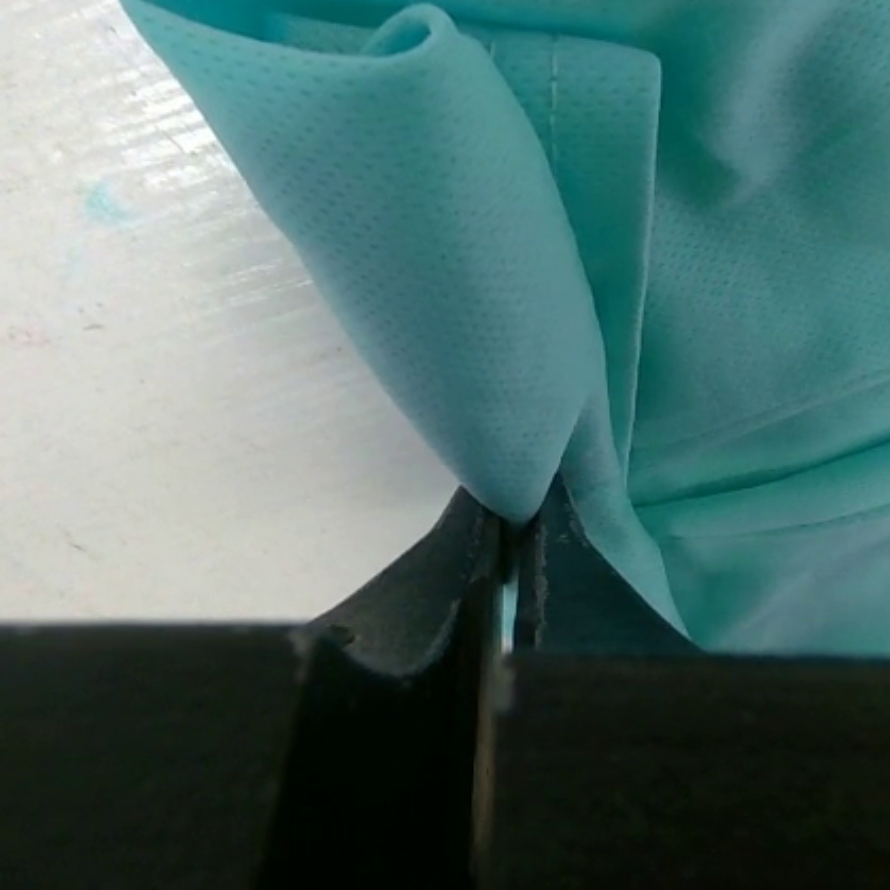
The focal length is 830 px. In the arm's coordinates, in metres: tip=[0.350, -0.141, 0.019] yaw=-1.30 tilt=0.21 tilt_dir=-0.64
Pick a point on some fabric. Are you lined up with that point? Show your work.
Fabric: pixel (780, 209)
Where the gripper would land: (519, 450)
Error right in the image ~ 0.040 m
Error up in the image ~ 0.050 m
Image right, in the arm's axes = (cos(yaw), sin(yaw)) = (cos(-1.30), sin(-1.30)) = (0.267, -0.964)
Image up, in the arm's axes = (-sin(yaw), cos(yaw)) = (0.964, 0.267)
Move = error right * image right + error up * image up = 0.040 * (0.267, -0.964) + 0.050 * (0.964, 0.267) = (0.059, -0.025) m
Goal = tip + move = (0.350, -0.141) + (0.059, -0.025) = (0.409, -0.166) m
Length of the move = sqrt(0.059**2 + (-0.025)**2) = 0.064 m
Lined up (within 0.02 m)? 0.064 >= 0.02, so no
